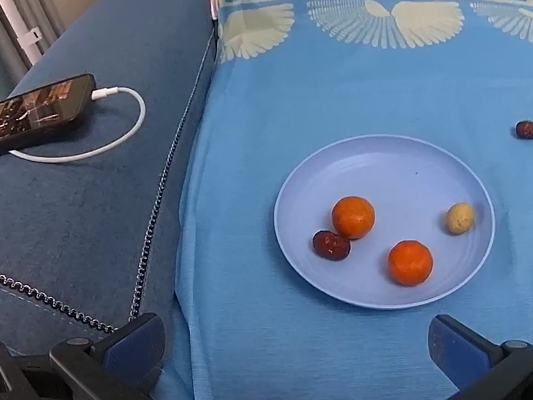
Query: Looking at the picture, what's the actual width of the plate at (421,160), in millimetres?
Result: 200 millimetres, roughly.
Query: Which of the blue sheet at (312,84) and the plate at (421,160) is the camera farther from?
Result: I think the blue sheet.
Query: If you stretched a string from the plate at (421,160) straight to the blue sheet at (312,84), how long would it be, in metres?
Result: It comes to 0.210 metres.
